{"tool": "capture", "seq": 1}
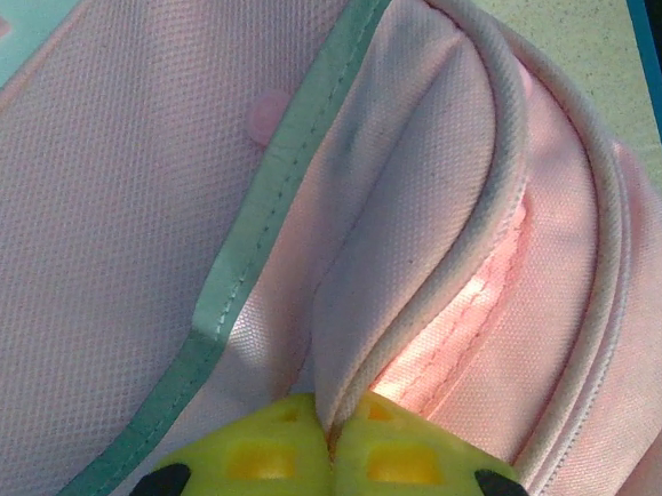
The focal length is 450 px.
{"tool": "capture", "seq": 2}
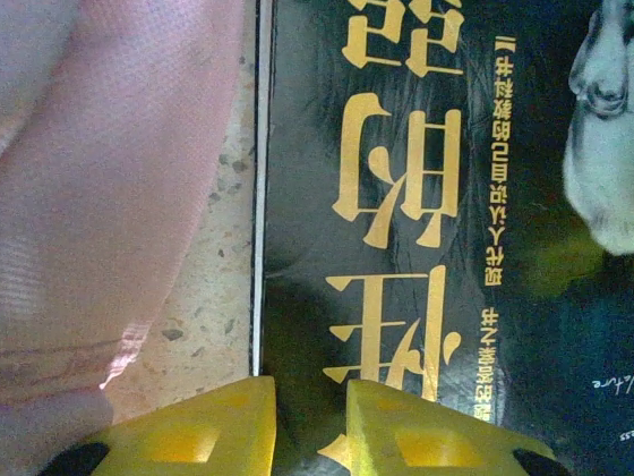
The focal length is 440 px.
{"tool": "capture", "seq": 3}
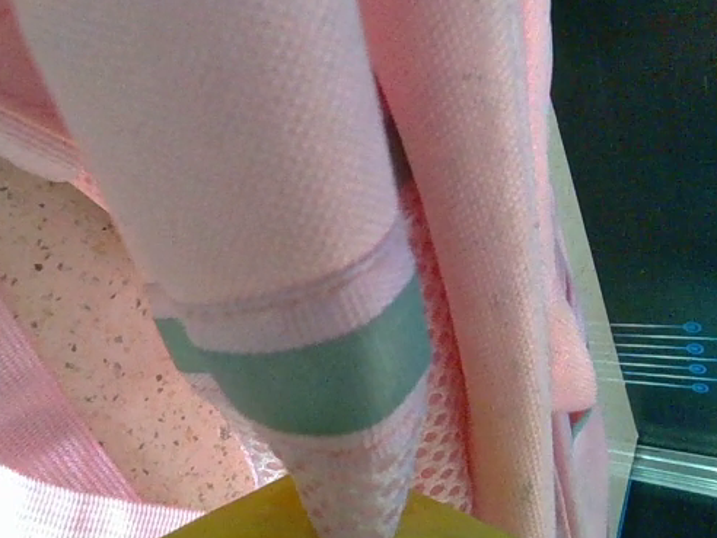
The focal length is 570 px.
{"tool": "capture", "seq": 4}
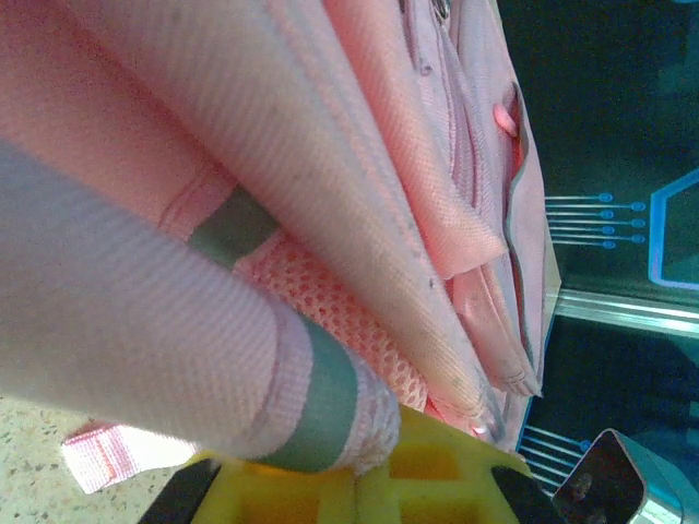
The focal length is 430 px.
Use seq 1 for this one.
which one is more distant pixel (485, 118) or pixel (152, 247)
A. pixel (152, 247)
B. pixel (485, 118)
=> A
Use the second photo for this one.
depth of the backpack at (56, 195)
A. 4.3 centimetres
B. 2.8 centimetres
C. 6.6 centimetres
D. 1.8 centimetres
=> C
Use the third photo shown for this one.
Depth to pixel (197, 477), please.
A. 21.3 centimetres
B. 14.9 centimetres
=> A
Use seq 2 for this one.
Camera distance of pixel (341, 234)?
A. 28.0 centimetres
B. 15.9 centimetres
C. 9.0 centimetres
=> C
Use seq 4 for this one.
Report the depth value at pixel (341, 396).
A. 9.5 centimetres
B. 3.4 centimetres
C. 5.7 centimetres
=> C
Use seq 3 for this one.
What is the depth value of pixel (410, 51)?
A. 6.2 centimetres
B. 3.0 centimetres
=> A
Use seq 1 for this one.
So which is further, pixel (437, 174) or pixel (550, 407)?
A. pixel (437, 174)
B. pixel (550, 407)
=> B
